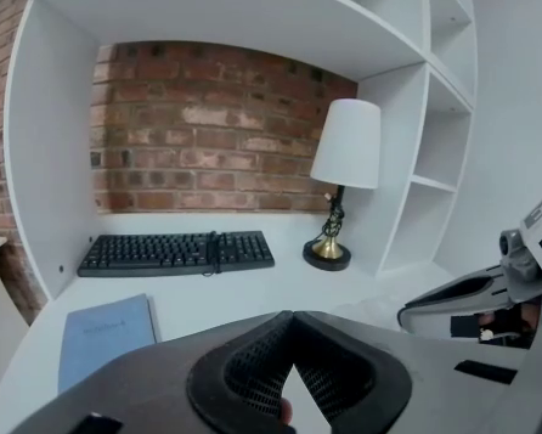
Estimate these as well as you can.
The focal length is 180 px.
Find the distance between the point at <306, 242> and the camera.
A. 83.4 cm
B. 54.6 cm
B
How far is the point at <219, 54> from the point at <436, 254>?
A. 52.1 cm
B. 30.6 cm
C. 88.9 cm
C
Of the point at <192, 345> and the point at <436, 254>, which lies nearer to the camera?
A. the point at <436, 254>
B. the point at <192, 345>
B
